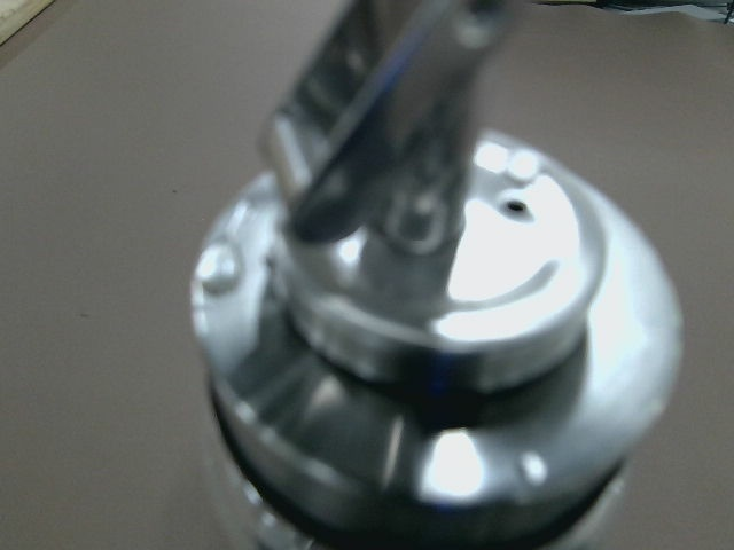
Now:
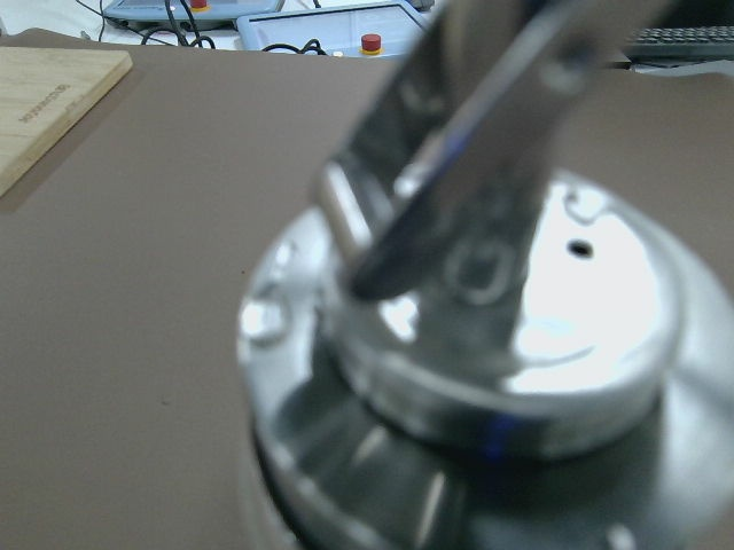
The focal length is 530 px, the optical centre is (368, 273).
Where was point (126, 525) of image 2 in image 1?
[37, 430]
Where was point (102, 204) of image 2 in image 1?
[30, 121]
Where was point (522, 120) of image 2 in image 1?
moved
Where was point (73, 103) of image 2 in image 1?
[3, 17]
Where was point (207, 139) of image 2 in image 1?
[146, 59]
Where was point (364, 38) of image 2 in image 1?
out of view
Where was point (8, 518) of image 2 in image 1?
out of view
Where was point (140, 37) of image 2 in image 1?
out of view
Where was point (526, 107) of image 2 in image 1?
moved
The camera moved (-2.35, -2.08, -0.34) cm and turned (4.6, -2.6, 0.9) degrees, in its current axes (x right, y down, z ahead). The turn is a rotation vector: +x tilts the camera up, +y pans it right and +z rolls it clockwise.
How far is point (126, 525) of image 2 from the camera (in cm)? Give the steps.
Match in image 1: (37, 430)
Lens distortion: small
With the camera's turn undone = (37, 430) rotated by (-4.6, 2.6, -0.9) degrees = (64, 478)
Shift in x = 64 - 126 = -62 px
Pixels from centre = 64 - 368 = -304 px
Depth = (focal length · move right - pixels from centre · move ahead) / shift = (530 · (-2.35) - (-304) · (-0.34)) / (-62) = (-1245.5 - 103.36) / (-62) = -1348.86 / (-62) = 21.8 cm
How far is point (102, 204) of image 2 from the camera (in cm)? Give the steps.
Match in image 1: (30, 121)
Lens distortion: small
With the camera's turn undone = (30, 121) rotated by (-4.6, 2.6, -0.9) degrees = (67, 174)
Shift in x = 67 - 102 = -35 px
Pixels from centre = 67 - 368 = -301 px
Depth = (focal length · move right - pixels from centre · move ahead) / shift = (530 · (-2.35) - (-301) · (-0.34)) / (-35) = (-1245.5 - 102.34) / (-35) = -1347.84 / (-35) = 38.5 cm
